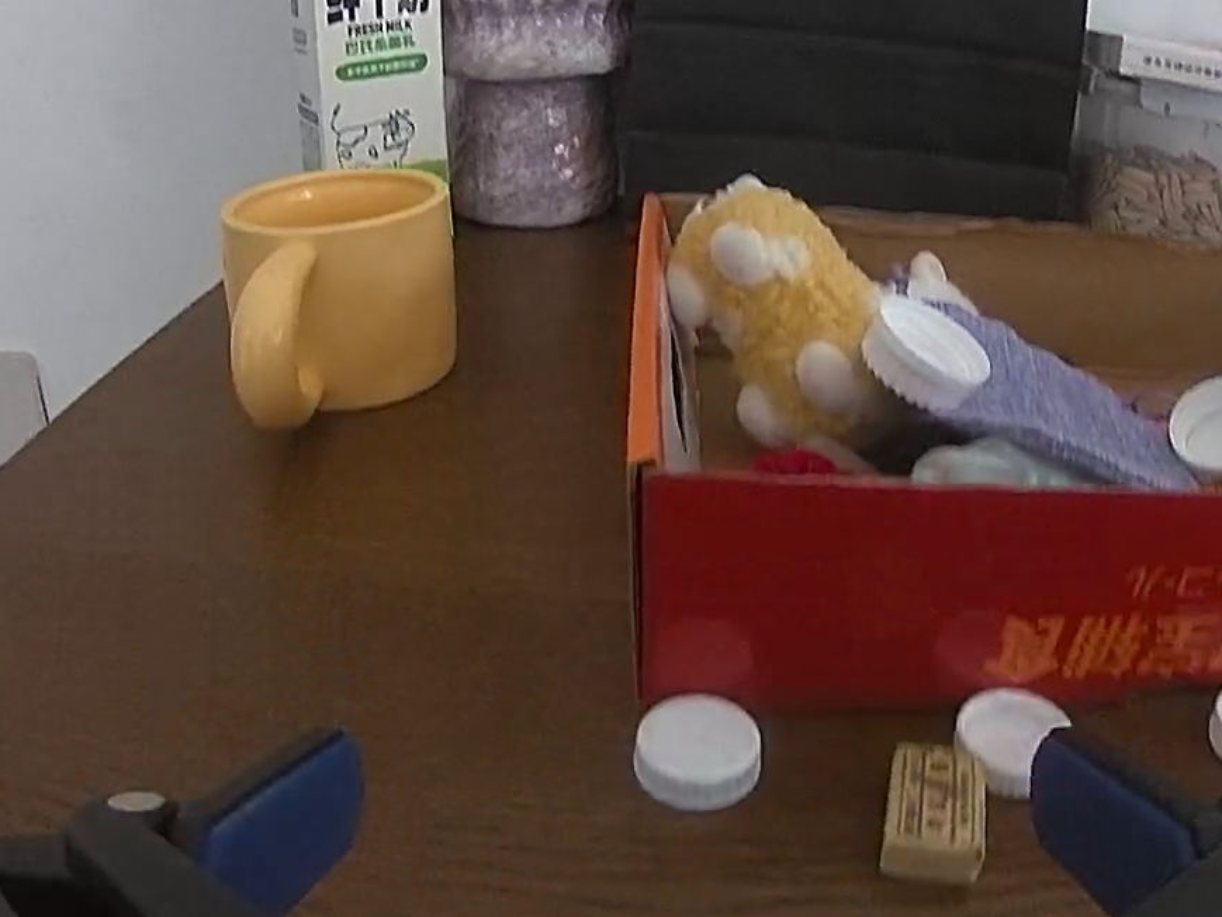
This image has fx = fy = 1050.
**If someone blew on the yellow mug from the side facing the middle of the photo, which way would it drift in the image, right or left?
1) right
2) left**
2

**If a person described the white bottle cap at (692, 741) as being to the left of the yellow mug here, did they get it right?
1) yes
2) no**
2

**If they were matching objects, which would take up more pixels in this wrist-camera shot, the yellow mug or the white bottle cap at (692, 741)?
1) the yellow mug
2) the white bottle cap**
2

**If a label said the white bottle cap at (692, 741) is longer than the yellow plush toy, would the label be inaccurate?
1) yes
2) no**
1

